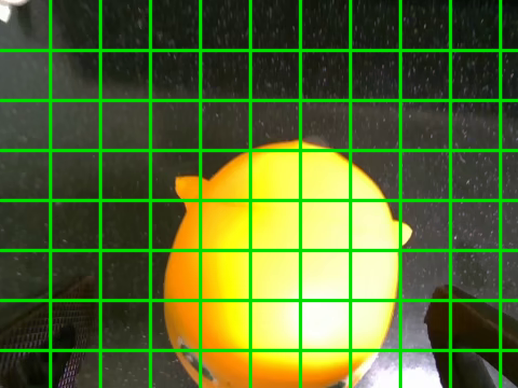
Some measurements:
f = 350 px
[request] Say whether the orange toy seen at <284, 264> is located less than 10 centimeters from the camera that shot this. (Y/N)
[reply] Y.
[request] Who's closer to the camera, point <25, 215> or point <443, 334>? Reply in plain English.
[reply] Point <443, 334>, it seems.
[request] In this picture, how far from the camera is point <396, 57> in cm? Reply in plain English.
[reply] 23.1 centimeters from the camera.
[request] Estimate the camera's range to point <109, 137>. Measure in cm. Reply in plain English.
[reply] Its depth is about 22.5 centimeters.
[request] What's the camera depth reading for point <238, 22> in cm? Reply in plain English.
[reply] Roughly 24.4 centimeters from the viewpoint.
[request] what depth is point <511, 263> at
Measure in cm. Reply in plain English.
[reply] Depth: 19.6 centimeters.
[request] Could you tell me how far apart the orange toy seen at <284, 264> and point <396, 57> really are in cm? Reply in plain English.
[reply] About 20.6 centimeters.
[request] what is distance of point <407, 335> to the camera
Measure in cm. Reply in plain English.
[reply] I'd estimate 18.7 centimeters.
